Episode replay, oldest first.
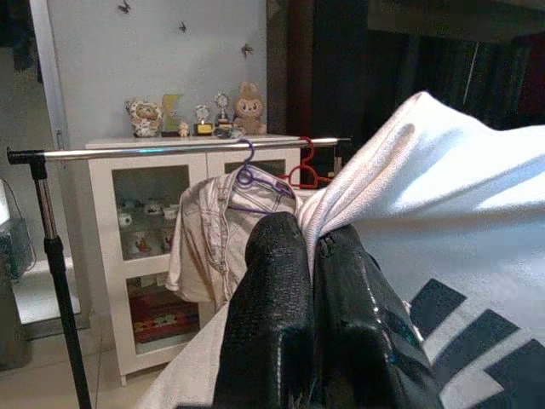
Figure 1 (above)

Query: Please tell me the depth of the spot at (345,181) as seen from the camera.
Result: 0.085m.
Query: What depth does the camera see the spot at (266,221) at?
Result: 0.084m.
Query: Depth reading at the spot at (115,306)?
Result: 1.055m.
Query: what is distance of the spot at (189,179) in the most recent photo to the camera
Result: 1.090m.
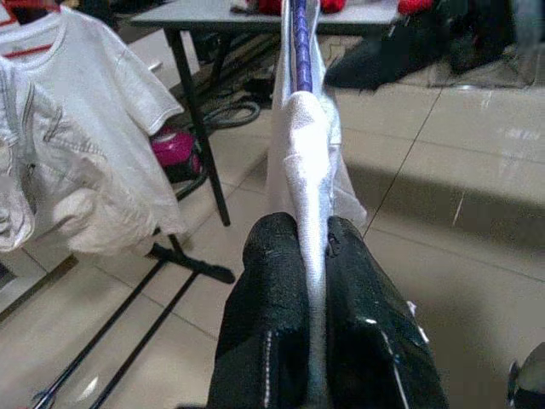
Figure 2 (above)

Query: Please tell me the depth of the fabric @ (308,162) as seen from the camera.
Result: 0.083m.
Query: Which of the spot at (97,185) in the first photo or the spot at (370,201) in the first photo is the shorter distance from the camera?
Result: The spot at (370,201) in the first photo.
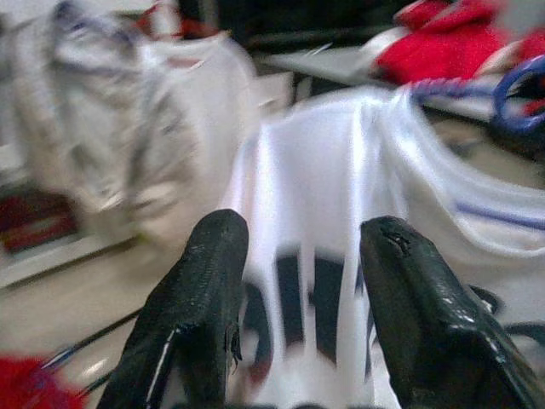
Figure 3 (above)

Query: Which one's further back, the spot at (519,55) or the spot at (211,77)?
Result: The spot at (211,77).
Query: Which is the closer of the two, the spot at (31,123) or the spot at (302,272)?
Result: The spot at (302,272).
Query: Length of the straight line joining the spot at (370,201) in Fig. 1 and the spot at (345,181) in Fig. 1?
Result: 0.008m.
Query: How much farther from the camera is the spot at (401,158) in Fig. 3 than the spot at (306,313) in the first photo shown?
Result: 0.154m.
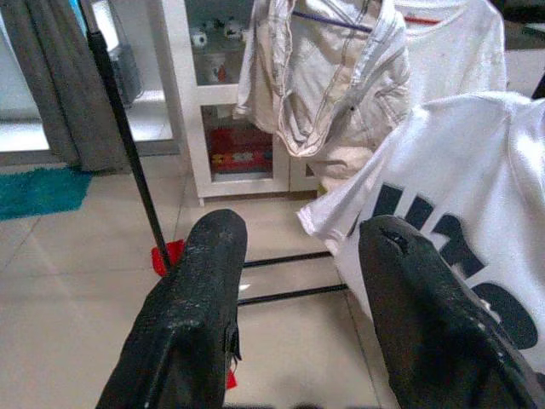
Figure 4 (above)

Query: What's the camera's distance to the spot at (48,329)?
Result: 0.885m.
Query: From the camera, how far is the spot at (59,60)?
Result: 1.084m.
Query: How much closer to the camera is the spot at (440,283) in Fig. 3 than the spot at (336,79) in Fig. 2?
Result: 0.161m.
